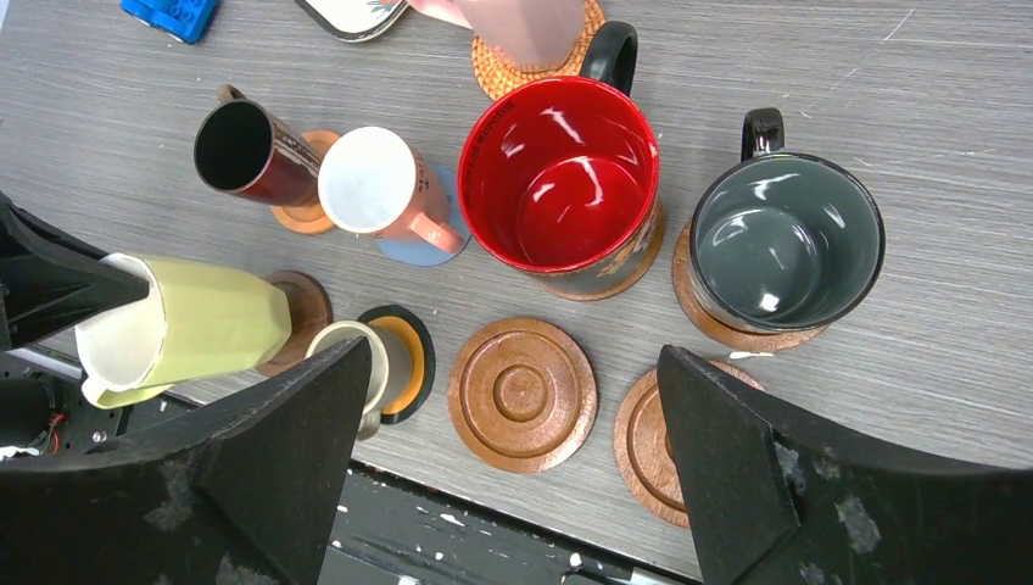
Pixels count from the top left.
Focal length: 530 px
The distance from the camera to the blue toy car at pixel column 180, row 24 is 478 mm.
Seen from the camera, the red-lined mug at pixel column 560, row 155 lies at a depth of 351 mm.
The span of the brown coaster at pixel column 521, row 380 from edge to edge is 108 mm.
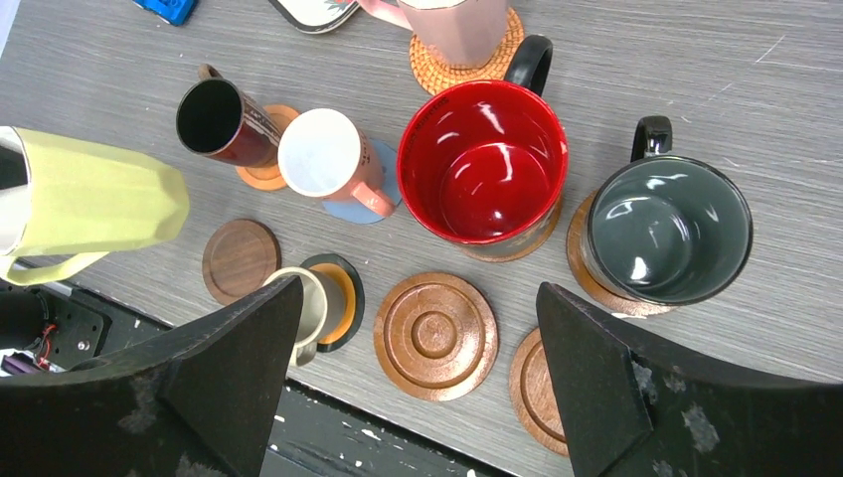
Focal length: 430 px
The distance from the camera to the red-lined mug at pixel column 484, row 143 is 348 mm.
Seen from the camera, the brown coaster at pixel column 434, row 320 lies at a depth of 373 mm.
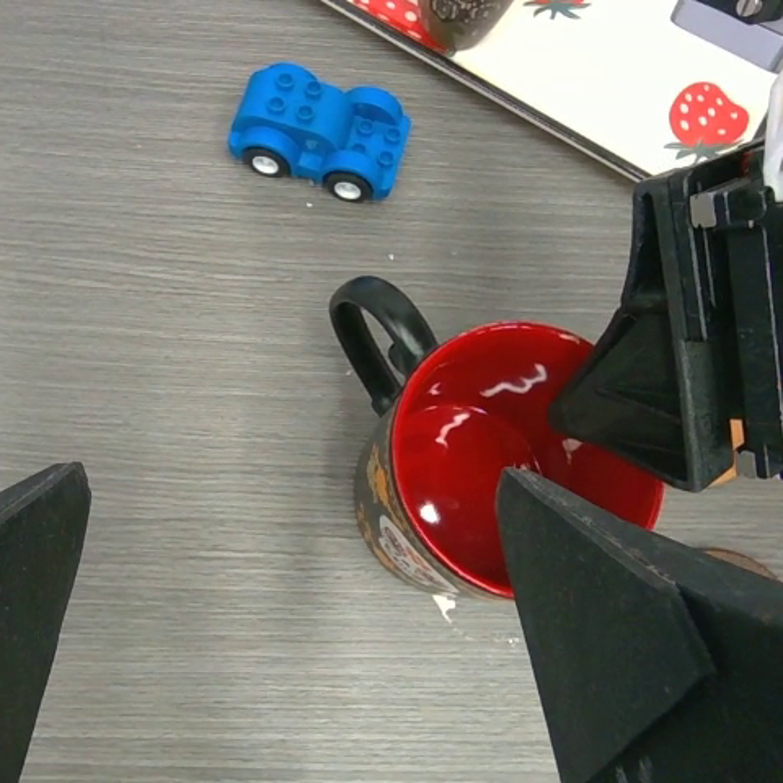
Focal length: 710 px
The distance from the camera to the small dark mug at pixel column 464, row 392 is 310 mm.
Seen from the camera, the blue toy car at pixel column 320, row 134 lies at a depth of 374 mm.
